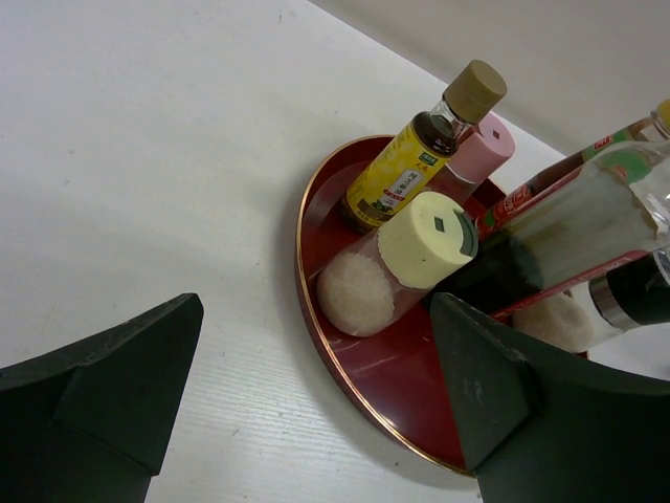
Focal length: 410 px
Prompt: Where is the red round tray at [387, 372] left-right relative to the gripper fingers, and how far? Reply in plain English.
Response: It's 48 mm to the right.

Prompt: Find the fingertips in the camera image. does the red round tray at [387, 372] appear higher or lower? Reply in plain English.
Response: The red round tray at [387, 372] is lower in the camera image.

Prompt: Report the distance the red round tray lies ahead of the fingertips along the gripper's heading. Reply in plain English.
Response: That'd be 40 mm.

